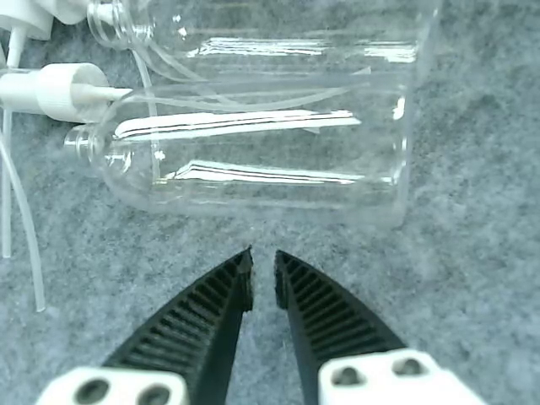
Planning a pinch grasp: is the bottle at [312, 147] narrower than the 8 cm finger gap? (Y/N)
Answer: Y
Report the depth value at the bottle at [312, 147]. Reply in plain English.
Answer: I'd estimate 13.1 cm.
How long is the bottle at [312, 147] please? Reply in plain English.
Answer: Roughly 13.3 cm at its longest.
